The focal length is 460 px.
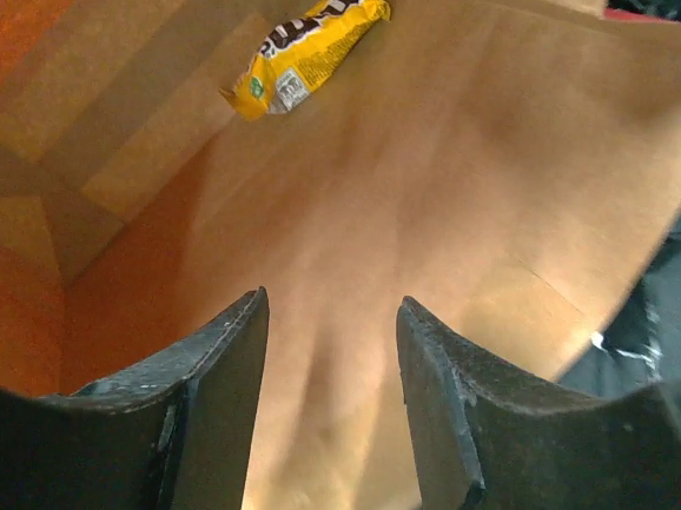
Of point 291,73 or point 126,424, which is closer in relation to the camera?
point 126,424

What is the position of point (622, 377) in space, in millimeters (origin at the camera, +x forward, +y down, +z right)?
(188, 50, 115)

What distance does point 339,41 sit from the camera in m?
0.274

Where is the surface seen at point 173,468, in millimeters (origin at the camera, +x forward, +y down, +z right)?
(67, 31, -24)

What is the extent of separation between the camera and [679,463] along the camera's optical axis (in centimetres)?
3.2

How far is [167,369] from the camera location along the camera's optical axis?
0.086m

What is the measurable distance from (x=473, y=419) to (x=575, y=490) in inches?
0.86

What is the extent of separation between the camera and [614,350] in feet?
0.629

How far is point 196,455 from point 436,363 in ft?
0.155

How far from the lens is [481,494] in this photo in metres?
0.066

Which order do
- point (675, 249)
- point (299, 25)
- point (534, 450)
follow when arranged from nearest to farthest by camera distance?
point (534, 450) → point (675, 249) → point (299, 25)

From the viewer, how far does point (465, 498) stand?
0.070 meters

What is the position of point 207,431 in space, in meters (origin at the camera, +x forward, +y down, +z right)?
(0.084, 0.032, -0.024)

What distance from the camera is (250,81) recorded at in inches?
10.77

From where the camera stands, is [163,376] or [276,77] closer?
[163,376]

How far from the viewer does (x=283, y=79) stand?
0.276 metres

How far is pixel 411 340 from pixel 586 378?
0.116 m

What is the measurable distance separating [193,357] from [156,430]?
32 mm

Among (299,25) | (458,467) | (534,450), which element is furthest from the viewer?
(299,25)

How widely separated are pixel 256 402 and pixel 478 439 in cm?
8.1

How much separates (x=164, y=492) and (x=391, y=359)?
0.155 m

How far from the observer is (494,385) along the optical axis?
7.8 cm
